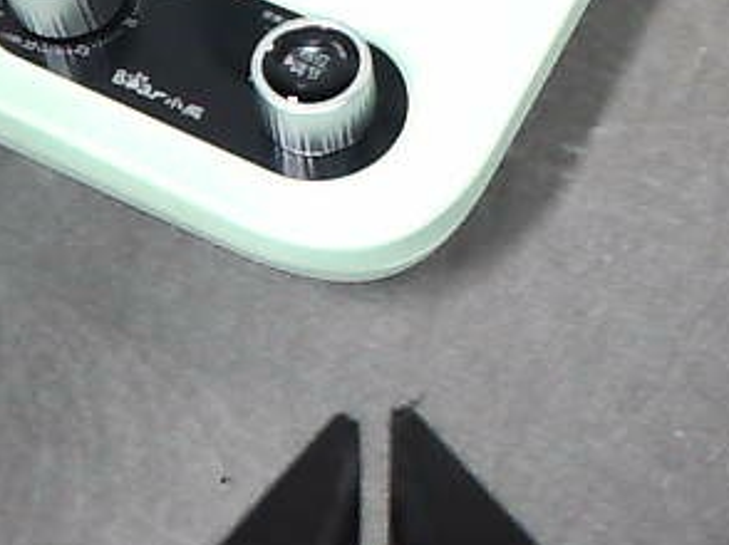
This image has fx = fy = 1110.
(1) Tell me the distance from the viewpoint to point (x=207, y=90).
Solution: Approximately 31.3 cm.
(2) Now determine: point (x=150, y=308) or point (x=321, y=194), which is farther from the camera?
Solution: Point (x=150, y=308) is farther.
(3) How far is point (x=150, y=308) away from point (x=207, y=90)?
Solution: My estimate is 7.5 cm.
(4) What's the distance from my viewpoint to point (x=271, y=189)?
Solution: I'd estimate 30.0 cm.
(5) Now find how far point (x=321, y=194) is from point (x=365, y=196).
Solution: Straight line: 1.2 cm.
